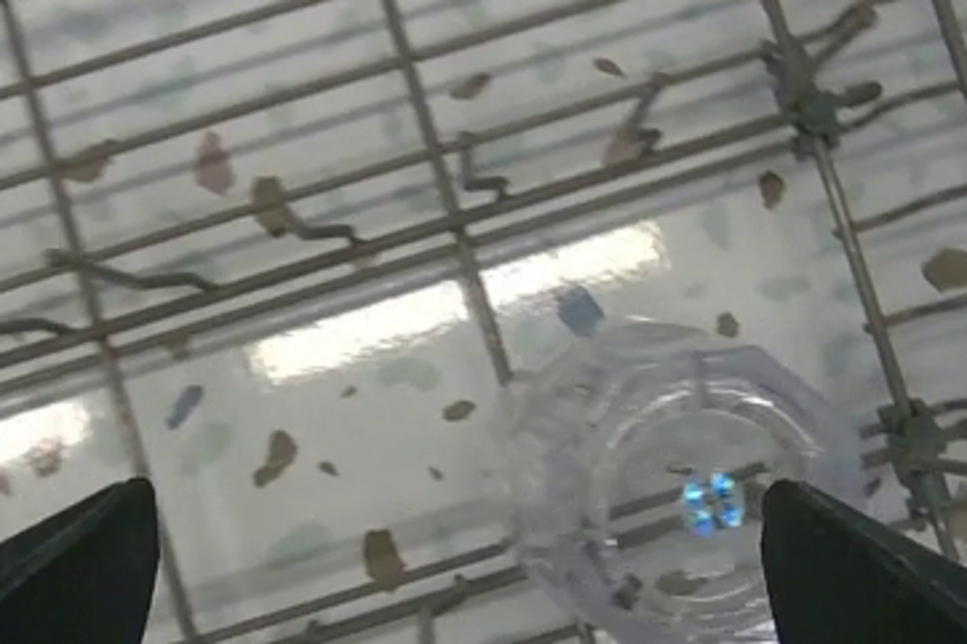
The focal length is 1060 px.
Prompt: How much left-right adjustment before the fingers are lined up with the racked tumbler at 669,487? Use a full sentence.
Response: Measured left/right from the fingertips, the racked tumbler at 669,487 sits 4.2 centimetres right.

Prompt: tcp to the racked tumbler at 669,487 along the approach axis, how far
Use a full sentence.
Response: Moving straight along its axis, the tool tip reaches the level of the racked tumbler at 669,487 after 3.8 centimetres.

